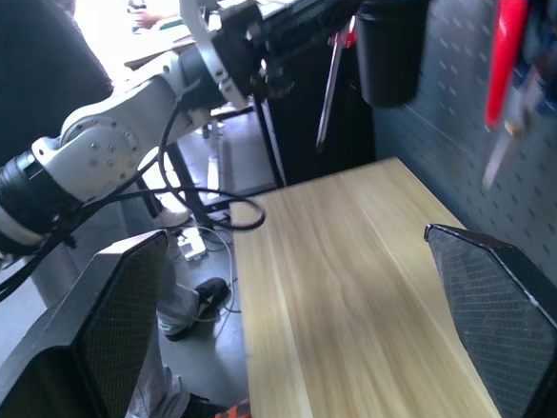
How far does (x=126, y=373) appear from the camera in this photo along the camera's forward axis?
0.073 metres

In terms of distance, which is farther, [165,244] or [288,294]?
[288,294]

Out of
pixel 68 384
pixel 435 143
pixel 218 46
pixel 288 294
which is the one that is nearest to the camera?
pixel 68 384

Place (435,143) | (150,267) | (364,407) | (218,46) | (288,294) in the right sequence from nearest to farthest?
1. (150,267)
2. (218,46)
3. (364,407)
4. (288,294)
5. (435,143)

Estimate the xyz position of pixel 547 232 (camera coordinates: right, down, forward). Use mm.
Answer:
(271, 24, 384)

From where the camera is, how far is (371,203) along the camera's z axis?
0.558m

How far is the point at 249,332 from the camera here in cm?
41.6

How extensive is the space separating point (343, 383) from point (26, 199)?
0.306 metres

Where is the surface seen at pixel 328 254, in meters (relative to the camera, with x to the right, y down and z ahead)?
(0.065, 0.059, 0.490)

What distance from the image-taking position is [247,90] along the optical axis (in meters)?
0.284

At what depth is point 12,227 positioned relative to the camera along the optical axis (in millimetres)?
258

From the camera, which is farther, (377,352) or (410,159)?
(410,159)

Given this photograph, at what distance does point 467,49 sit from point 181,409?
105.1cm

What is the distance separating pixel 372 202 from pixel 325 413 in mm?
315

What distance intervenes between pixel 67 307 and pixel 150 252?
1.09 inches

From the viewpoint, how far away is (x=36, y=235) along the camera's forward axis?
269mm

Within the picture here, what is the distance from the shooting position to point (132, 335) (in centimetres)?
7.7

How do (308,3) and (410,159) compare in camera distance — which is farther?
(410,159)

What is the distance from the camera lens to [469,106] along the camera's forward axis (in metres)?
0.449

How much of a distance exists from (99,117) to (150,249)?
7.99 inches

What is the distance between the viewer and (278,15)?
0.277 metres

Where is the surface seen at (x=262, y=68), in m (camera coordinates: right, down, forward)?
(-0.012, -0.108, 0.283)

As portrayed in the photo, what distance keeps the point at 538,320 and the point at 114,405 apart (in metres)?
0.077
